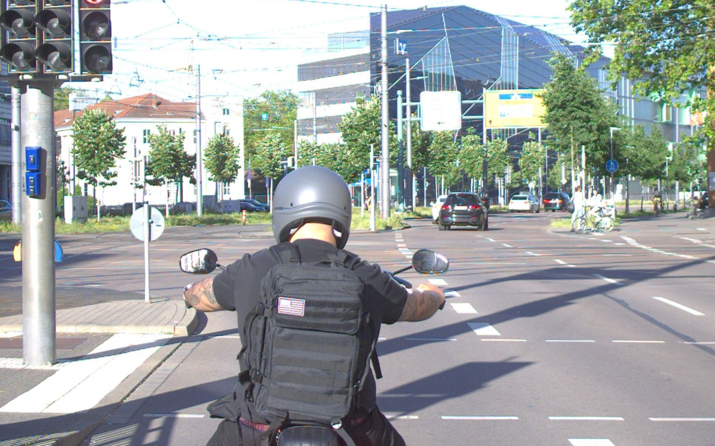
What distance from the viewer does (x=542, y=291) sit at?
24729 millimetres

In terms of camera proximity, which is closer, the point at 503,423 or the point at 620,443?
the point at 620,443

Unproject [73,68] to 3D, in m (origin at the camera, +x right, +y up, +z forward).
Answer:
(-2.33, 1.27, 13.86)

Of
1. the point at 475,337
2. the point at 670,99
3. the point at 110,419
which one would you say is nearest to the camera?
the point at 110,419

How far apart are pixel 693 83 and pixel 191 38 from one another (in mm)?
32155

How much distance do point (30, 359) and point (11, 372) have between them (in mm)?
1166

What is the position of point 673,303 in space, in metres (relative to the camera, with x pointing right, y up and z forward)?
(4.24, -1.07, 22.63)

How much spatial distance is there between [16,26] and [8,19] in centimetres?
9

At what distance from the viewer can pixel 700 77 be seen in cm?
6383

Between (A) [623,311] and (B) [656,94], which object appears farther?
(B) [656,94]

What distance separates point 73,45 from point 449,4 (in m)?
23.3

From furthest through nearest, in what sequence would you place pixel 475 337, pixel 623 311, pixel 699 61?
1. pixel 699 61
2. pixel 623 311
3. pixel 475 337

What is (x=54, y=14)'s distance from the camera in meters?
13.8

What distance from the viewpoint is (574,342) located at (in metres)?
17.2

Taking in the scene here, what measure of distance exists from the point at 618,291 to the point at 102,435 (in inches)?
610

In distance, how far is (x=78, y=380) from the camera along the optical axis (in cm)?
1317

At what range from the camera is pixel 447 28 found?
1706 inches

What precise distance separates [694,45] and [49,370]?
56891mm

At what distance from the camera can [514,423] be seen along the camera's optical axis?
11151mm

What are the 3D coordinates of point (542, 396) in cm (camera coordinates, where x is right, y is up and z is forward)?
(138, -129, 1260)

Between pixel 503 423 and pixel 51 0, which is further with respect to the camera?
pixel 51 0

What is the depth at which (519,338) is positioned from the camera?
1754cm

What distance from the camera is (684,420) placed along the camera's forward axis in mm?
11399
